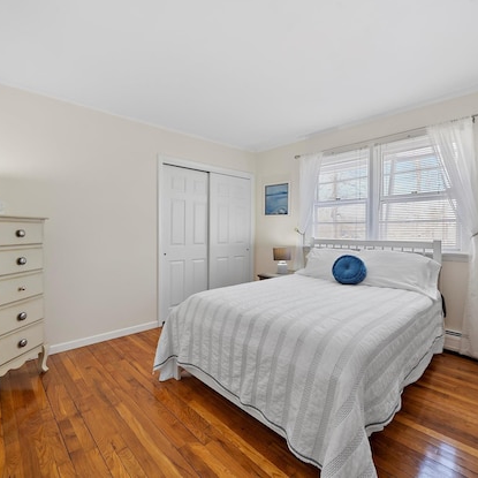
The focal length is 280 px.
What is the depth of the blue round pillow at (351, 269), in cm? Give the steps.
Edges: (331, 269), (366, 269)
True span ≈ 33.7 cm
Apparent span = 366 − 331 = 35 px
Distance from the camera = focal length × true span / apparent span = 280 × 33.7 / 35 = 269.6 cm
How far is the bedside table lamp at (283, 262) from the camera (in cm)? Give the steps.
Edges: (282, 246), (282, 274)
True span ≈ 37.4 cm
Apparent span = 274 − 246 = 28 px
Distance from the camera = focal length × true span / apparent span = 280 × 37.4 / 28 = 374.0 cm
